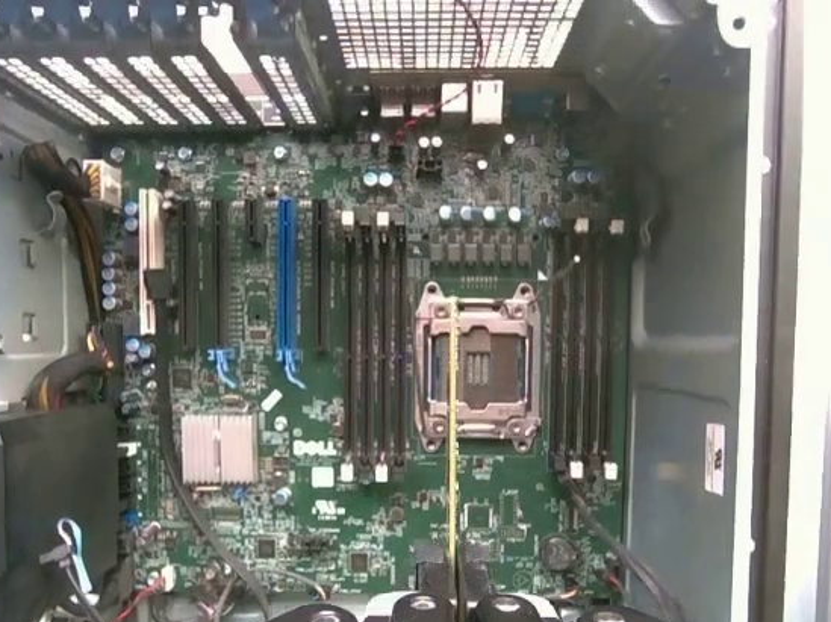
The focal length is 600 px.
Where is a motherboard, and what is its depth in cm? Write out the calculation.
Pixel: (320, 256)
Endpoints: (126, 347), (626, 356)
Size in the image = √((626 − 126)² + (356 − 347)²) = 500 px
True size ≈ 30.1 cm
Depth = focal length × true size ÷ size in the image = 600 × 30.1 ÷ 500 = 36.1 cm
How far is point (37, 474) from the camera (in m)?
0.27
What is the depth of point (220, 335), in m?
0.36
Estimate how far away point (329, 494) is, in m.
0.37
